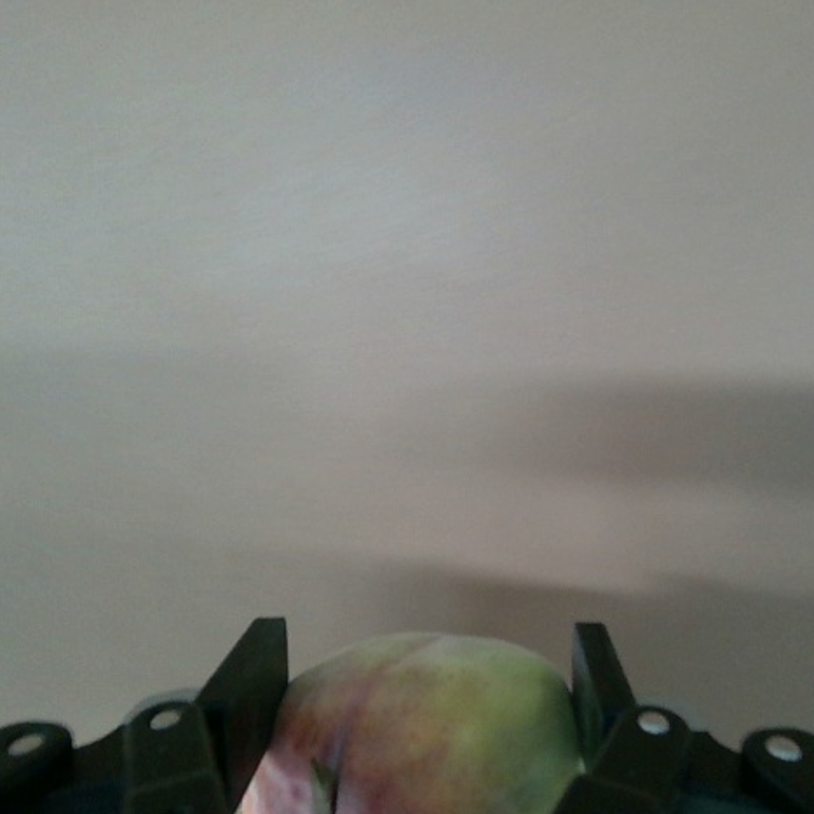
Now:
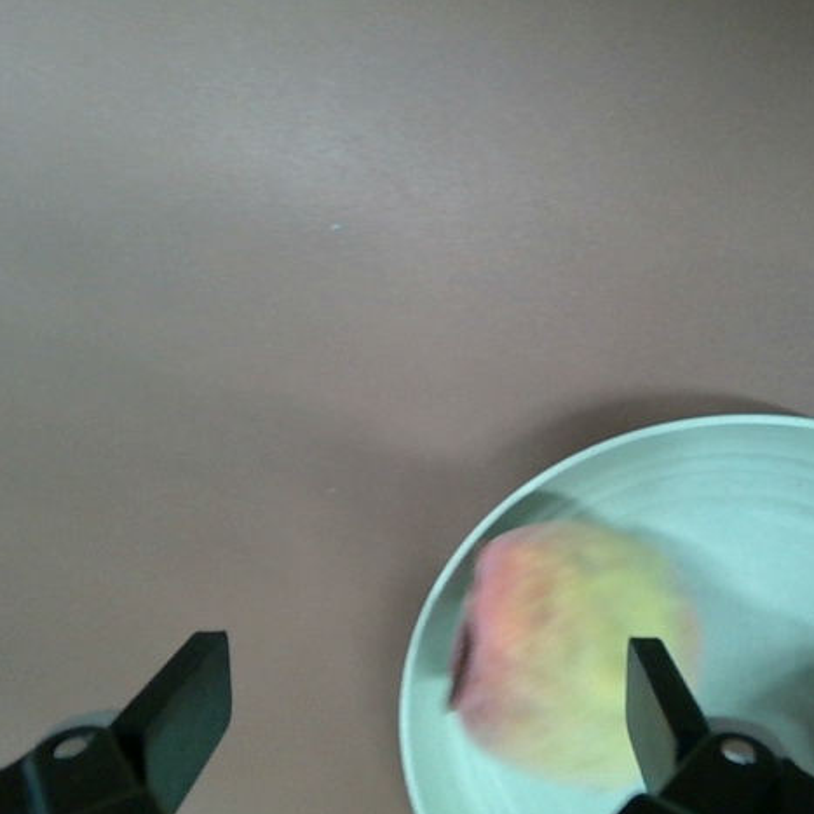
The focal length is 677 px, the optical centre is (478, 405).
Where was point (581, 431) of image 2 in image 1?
out of view
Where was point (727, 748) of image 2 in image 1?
on the gripper
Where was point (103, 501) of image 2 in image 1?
out of view
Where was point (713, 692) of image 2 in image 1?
out of view
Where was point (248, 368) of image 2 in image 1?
out of view
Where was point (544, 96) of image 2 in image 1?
out of view
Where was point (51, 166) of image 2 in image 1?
[774, 97]
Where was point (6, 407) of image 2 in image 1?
[754, 446]
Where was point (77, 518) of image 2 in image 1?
out of view
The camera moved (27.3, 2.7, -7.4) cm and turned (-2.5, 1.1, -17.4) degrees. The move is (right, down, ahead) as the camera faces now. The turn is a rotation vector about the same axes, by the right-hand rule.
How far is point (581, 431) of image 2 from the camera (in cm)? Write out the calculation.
Match in image 1: out of view, so can't triangulate
Depth by eye ≈ 23.7 cm
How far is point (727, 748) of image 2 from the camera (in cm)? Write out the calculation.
Match in image 1: it moves with the camera, so can't triangulate
Depth by eye ≈ 10.4 cm
